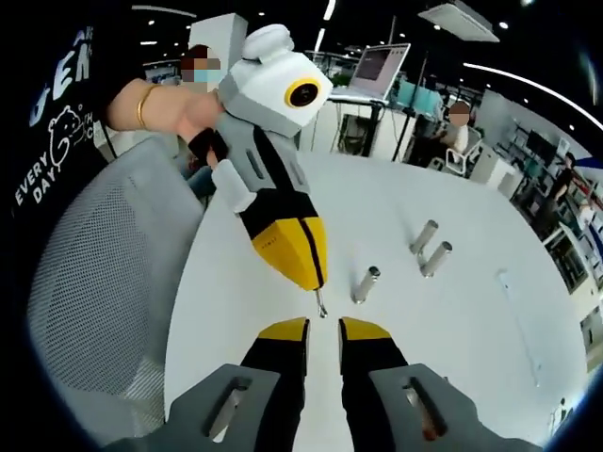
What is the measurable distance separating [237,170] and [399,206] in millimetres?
367

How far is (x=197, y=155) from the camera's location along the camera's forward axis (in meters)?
0.156

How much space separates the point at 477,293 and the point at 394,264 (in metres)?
0.177

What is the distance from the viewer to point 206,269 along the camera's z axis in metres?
0.237

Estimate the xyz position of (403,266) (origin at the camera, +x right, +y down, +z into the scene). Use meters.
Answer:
(0.137, 0.056, 0.280)

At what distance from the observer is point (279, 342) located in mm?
82

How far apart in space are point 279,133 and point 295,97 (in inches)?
1.58

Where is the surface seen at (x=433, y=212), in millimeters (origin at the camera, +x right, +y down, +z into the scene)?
(277, -41, 403)

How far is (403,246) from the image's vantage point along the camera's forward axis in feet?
1.027

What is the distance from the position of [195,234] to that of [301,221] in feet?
0.802

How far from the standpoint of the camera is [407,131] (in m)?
1.736

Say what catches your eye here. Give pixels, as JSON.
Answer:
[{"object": "cotter pin", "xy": [320, 303]}]

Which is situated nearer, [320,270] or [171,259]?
[320,270]

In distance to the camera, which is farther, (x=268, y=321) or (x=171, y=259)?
(x=171, y=259)

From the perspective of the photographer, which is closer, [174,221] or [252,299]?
[252,299]

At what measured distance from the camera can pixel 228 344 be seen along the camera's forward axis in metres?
0.175

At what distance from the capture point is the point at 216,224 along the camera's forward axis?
0.297 m

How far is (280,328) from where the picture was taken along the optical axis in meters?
0.096
